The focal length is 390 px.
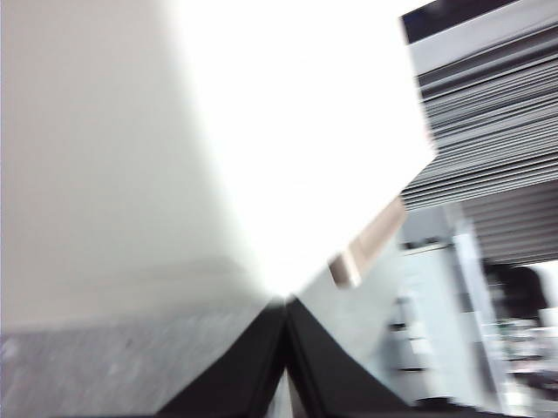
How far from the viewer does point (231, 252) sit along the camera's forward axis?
113mm

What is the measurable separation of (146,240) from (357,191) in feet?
0.271

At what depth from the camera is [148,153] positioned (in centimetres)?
11.7

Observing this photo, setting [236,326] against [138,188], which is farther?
[236,326]

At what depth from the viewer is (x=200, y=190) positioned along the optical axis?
0.374 feet

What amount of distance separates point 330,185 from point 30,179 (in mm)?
104

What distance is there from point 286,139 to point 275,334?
5.8cm

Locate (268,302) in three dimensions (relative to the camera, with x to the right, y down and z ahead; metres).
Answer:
(-0.005, 0.026, 0.112)

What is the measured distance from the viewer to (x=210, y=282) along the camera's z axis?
11.7cm

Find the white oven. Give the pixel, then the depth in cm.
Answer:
(262, 131), 10.9 cm

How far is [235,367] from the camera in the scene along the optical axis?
0.079m

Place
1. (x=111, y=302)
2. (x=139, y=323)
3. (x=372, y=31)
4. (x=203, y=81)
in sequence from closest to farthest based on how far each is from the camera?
1. (x=203, y=81)
2. (x=111, y=302)
3. (x=372, y=31)
4. (x=139, y=323)

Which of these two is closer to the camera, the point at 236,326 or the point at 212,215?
the point at 212,215

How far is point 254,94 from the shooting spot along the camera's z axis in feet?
0.359

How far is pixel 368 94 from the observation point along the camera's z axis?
174 millimetres

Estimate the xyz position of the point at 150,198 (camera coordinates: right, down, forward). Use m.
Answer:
(-0.041, -0.003, 0.119)

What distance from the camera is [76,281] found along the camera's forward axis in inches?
5.74

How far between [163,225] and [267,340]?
0.166ft
